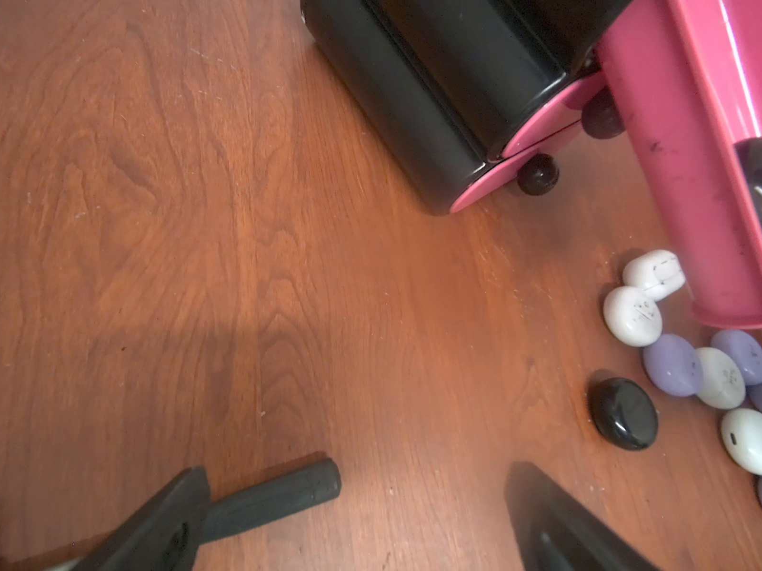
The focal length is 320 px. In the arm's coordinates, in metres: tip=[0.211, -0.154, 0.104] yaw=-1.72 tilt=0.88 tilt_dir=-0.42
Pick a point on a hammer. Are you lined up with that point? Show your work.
Hammer: pixel (271, 499)
Going straight down, the gripper lands at: (309, 449)
Offset right in the image ≈ -0.019 m
Offset up in the image ≈ -0.020 m
Image right, in the arm's axes = (cos(yaw), sin(yaw)) = (cos(-1.72), sin(-1.72)) = (-0.149, -0.989)
Image up, in the arm's axes = (-sin(yaw), cos(yaw)) = (0.989, -0.149)
Move = offset right · image right + offset up · image up = -0.019 · (-0.149, -0.989) + (-0.020) · (0.989, -0.149) = (-0.017, 0.022) m
New position = tip + move = (0.211, -0.154) + (-0.017, 0.022) = (0.194, -0.132) m
Length of the move = √((-0.017)² + 0.022²) = 0.028 m
Lined up (within 0.02 m)? 0.028 ≥ 0.02, so no
